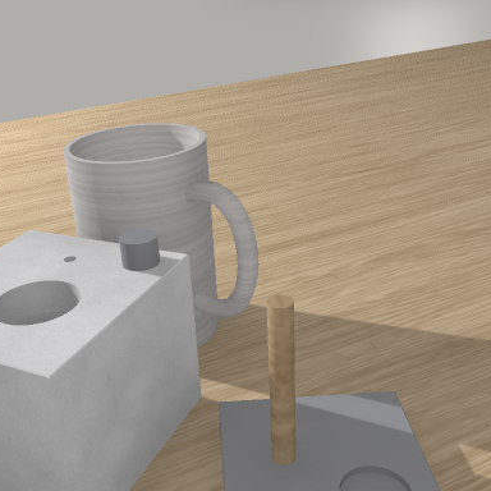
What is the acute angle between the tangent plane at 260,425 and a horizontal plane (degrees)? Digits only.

0

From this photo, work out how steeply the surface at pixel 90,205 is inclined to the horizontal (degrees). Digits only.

90

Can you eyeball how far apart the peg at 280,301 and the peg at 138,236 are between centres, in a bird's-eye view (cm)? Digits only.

7.3

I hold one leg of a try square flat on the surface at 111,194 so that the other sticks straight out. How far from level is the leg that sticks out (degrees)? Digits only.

0

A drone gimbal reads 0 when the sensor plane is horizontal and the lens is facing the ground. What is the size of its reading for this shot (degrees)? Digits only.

65

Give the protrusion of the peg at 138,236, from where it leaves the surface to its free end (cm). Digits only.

1.2

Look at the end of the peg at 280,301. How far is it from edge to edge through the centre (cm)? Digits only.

0.9

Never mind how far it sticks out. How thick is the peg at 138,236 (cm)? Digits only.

1.6

